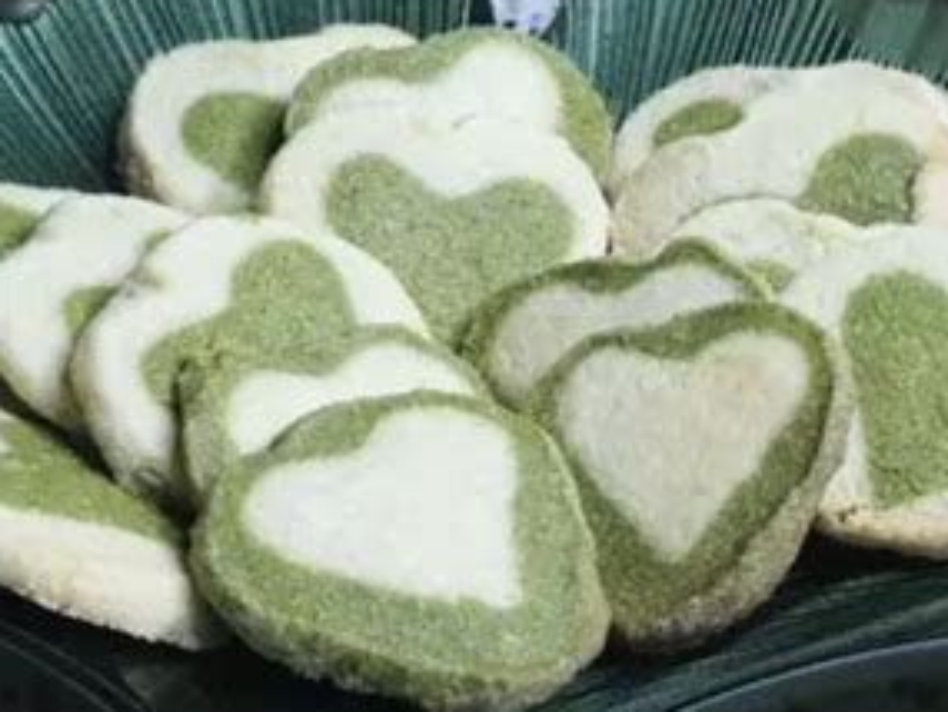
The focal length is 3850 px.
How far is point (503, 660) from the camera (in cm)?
45.2
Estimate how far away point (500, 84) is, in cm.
54.3
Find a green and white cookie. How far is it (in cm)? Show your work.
Position in the image: (410, 553)
Endpoints: (207, 514), (603, 600)
Apparent size = sqrt((603 - 207)^2 + (600 - 514)^2) = 405 px
Real size: about 4.9 cm
Distance = focal length * real size / apparent size = 3850 * 4.9 / 405 = 46.6 cm
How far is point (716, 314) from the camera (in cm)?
47.9
